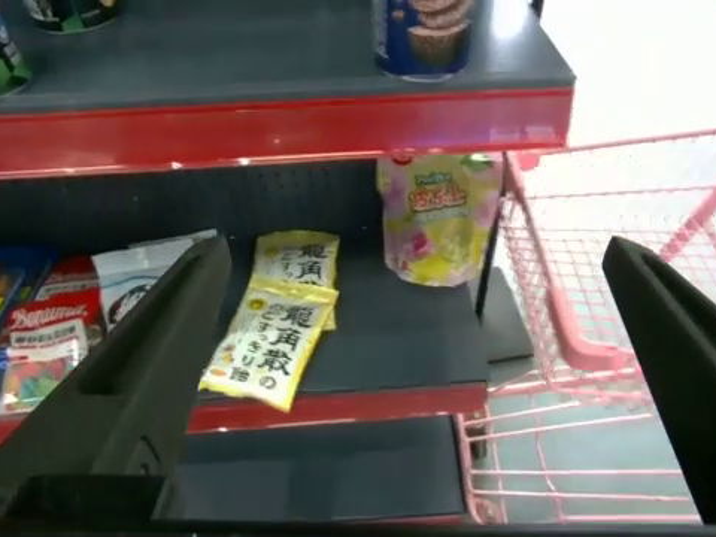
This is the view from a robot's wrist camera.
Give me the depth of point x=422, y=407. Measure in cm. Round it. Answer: about 67cm
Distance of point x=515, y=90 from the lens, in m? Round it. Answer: about 0.32m
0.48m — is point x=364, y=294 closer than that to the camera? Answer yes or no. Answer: no
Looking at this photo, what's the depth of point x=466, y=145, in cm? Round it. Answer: about 34cm
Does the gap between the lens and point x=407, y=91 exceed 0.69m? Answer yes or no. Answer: no
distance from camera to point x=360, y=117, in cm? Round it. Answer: about 33cm
